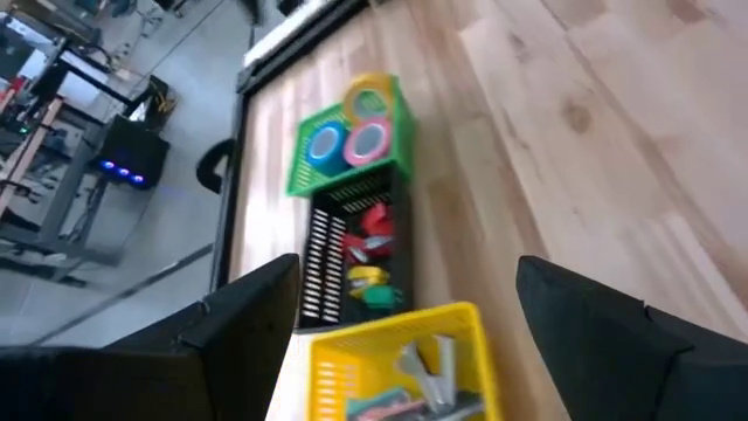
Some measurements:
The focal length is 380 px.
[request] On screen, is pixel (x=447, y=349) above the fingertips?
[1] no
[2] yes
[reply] 1
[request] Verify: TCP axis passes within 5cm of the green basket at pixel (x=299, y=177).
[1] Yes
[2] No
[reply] 2
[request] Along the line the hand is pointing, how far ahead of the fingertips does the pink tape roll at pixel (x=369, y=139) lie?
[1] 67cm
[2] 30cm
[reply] 2
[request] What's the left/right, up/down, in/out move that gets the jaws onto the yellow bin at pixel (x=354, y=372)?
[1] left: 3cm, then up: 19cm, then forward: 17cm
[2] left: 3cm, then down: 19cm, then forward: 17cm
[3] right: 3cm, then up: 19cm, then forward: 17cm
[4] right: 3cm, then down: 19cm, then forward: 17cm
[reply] 2
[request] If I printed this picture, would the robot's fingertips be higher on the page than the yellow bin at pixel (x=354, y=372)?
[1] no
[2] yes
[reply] 2
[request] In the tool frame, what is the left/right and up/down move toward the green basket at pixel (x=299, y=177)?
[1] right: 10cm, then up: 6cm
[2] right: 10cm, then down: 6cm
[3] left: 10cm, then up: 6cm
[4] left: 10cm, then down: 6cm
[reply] 4
